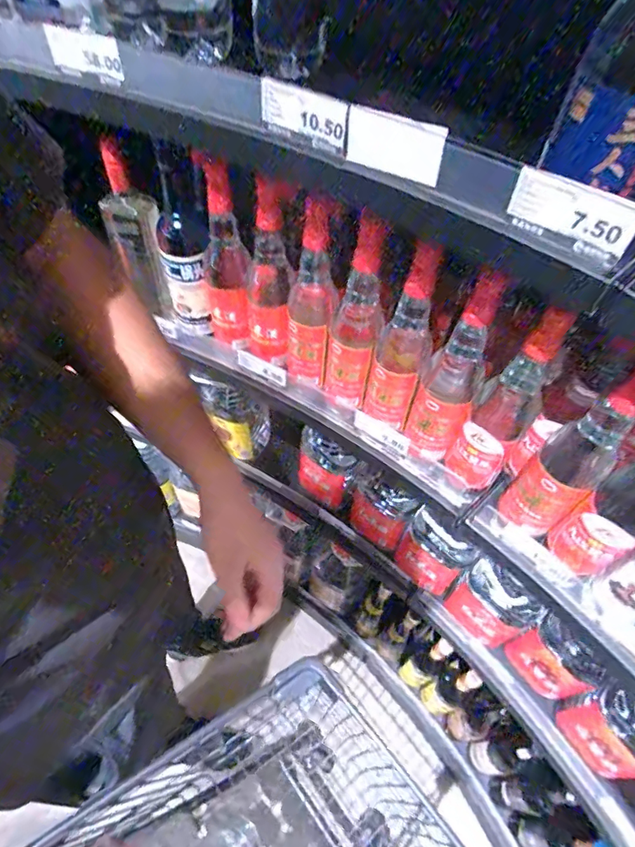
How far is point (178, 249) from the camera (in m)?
0.619
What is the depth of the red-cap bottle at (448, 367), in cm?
54.9
